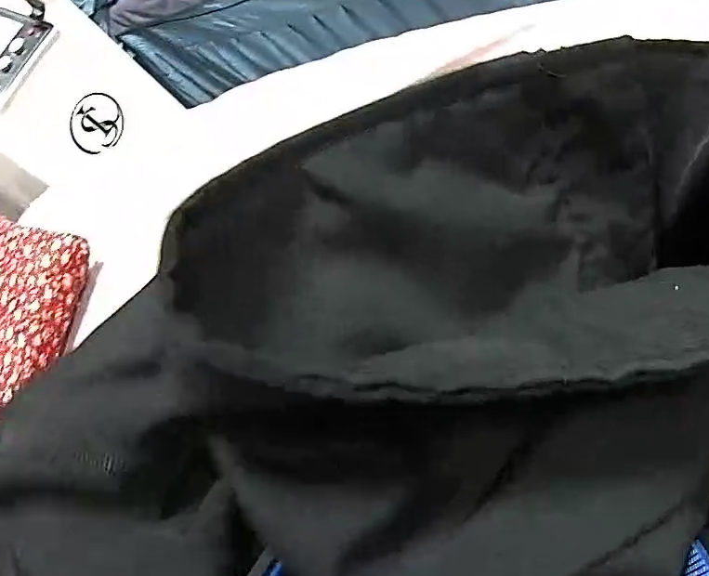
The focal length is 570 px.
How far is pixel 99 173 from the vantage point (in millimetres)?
772

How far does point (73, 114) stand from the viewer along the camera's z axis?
1.12 metres

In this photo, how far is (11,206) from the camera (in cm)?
121.5

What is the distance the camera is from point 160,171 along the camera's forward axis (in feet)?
2.12

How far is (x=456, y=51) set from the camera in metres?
0.47

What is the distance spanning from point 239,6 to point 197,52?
0.30 meters

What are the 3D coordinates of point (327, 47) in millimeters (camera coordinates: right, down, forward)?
(-87, -570, 1281)

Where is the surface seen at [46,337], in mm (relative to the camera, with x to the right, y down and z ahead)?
(-346, 39, 570)

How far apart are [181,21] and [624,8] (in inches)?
51.40

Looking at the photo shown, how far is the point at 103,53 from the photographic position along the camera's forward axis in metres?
1.14

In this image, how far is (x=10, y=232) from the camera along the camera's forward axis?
0.62m

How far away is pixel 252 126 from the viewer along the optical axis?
0.57 meters

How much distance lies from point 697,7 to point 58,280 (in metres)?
0.67

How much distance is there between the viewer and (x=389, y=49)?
0.52 metres

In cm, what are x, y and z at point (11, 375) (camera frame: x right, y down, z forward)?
(-38.2, 7.5, 54.1)
